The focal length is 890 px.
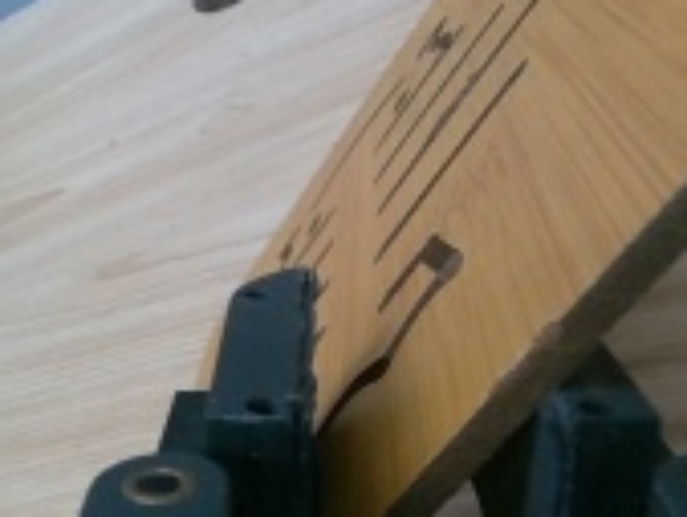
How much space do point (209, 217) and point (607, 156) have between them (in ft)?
0.666

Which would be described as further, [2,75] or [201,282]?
[2,75]

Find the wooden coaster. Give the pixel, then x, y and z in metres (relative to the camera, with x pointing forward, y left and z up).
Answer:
(595, 63), at (0.086, -0.024, 0.019)

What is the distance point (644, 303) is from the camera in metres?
0.174

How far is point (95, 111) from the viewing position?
36.0 centimetres

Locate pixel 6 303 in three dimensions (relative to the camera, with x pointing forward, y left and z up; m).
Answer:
(0.299, 0.116, -0.015)

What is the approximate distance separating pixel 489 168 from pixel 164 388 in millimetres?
153

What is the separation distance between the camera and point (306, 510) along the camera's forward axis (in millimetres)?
81

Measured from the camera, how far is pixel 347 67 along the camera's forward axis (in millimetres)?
283

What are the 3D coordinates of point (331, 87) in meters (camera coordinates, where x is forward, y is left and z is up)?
(0.280, 0.004, 0.054)

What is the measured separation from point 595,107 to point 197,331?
0.563 ft

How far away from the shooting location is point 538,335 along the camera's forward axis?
0.073 metres

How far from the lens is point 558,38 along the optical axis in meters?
0.096

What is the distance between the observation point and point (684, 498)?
0.228ft

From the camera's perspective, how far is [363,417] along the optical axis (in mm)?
98

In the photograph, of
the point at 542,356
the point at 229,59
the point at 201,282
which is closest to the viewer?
the point at 542,356

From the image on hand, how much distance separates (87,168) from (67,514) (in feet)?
0.496

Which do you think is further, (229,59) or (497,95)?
(229,59)
